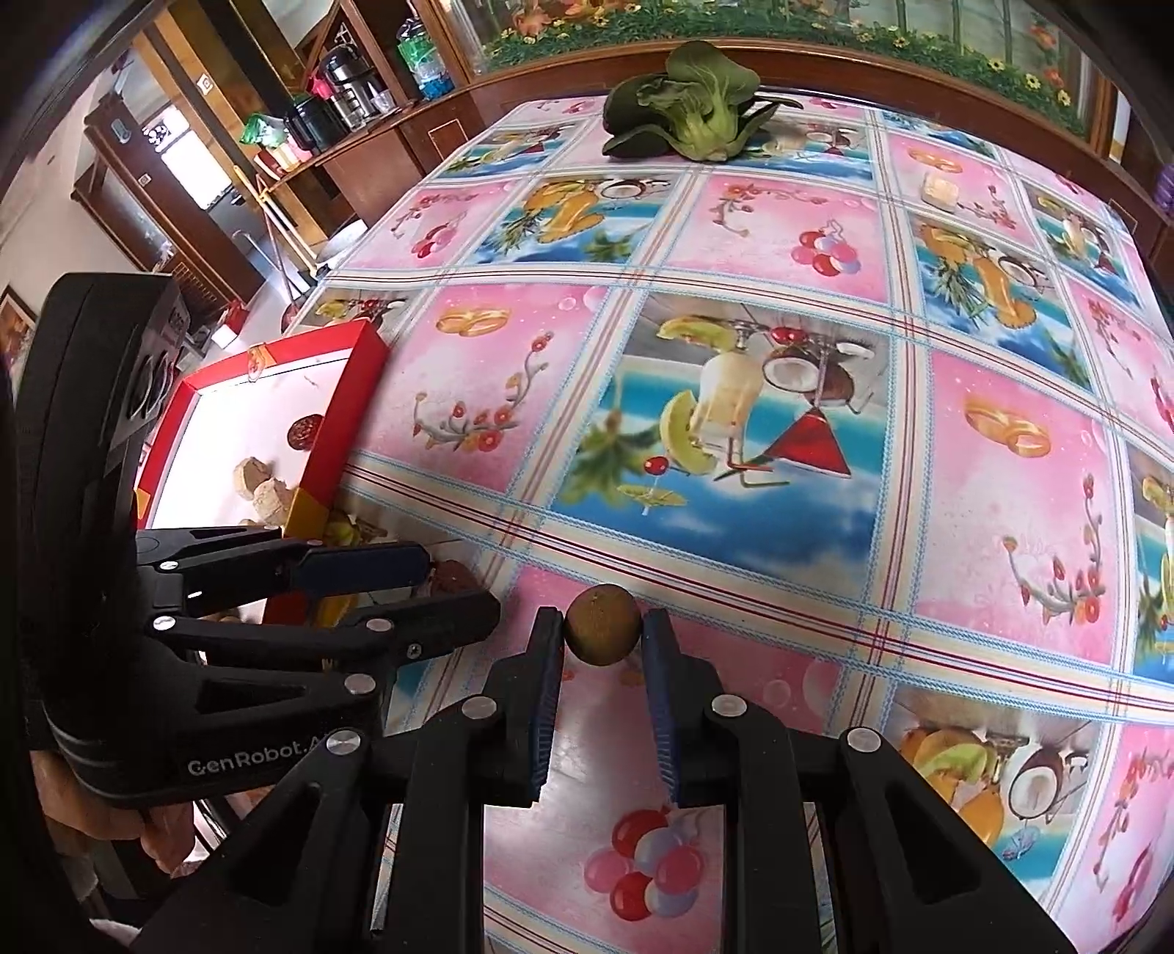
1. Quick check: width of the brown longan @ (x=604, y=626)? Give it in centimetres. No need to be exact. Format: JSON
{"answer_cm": 2}
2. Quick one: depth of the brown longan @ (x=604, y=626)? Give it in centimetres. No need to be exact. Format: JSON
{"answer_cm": 11}
